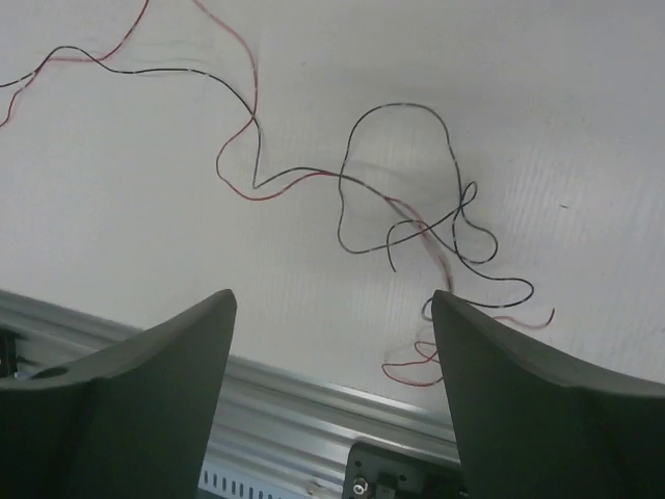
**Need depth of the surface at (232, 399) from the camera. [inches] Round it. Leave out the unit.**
16

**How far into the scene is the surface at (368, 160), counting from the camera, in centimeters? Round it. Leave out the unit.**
32

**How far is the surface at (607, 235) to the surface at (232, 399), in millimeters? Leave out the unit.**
351

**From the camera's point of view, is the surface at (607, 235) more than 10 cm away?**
Yes

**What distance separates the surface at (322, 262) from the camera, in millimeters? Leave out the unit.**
349

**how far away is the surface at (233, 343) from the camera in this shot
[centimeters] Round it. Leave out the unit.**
39

